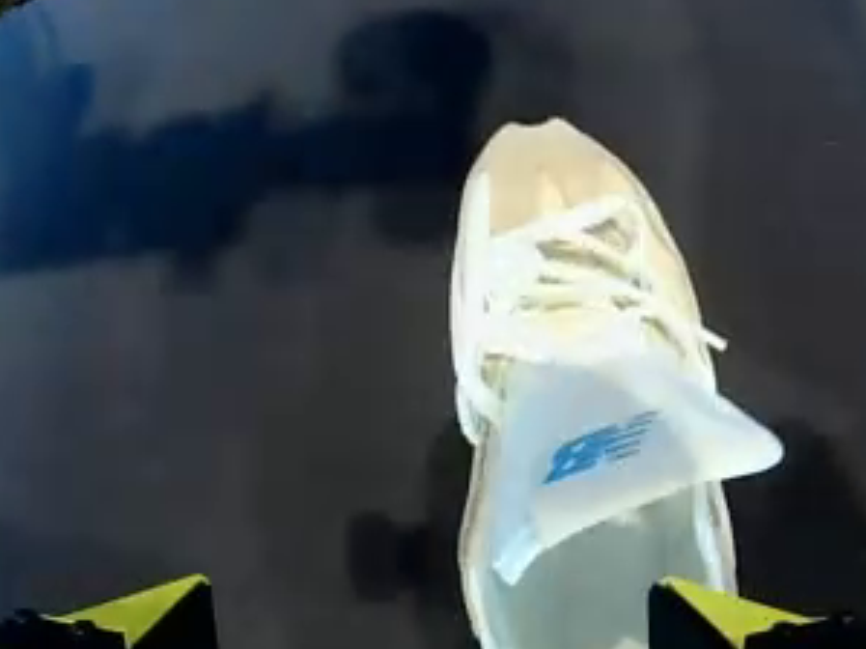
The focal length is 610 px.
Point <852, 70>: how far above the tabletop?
0 millimeters
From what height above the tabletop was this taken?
284 millimeters
